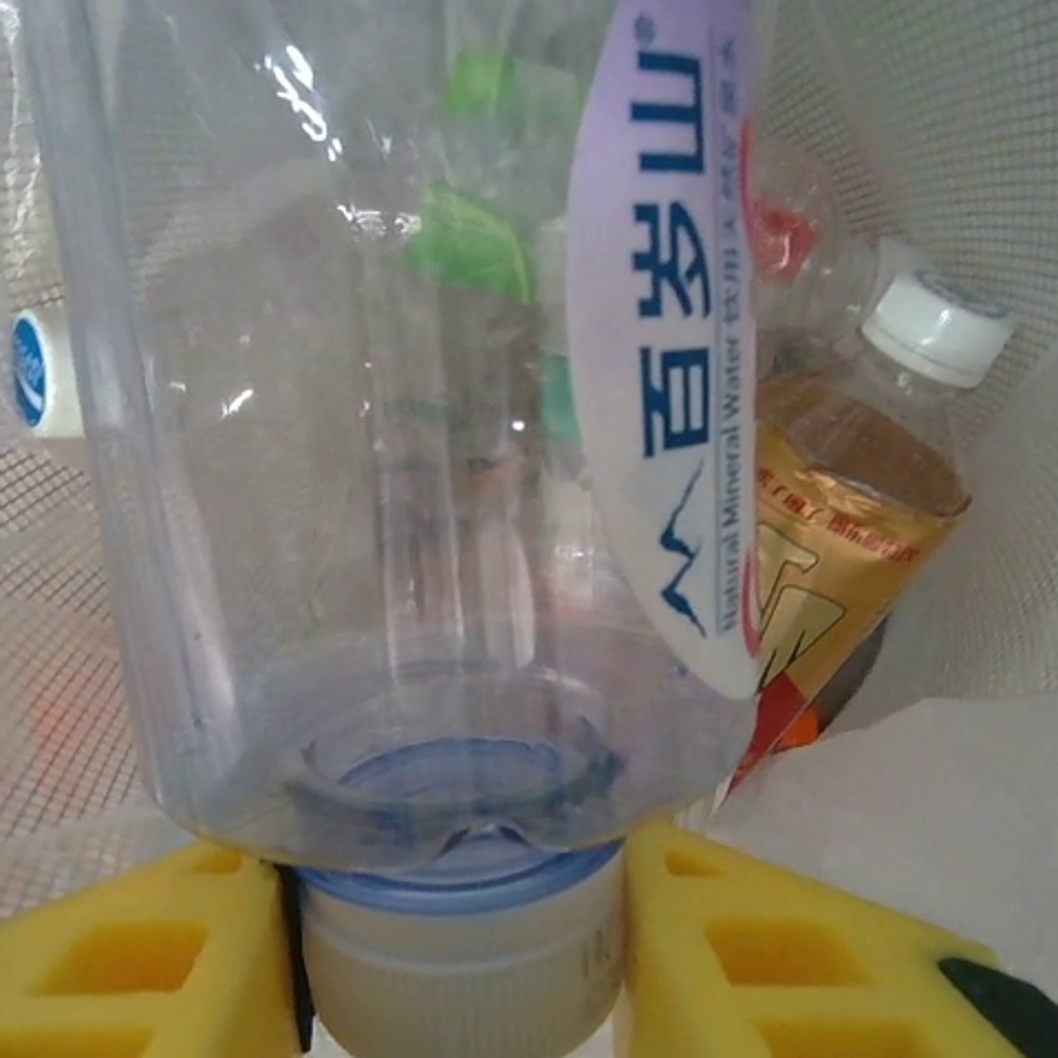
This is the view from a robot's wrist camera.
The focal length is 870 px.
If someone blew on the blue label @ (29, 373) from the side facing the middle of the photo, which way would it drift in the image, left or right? left
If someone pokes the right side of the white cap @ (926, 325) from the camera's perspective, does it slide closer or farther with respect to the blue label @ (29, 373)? closer
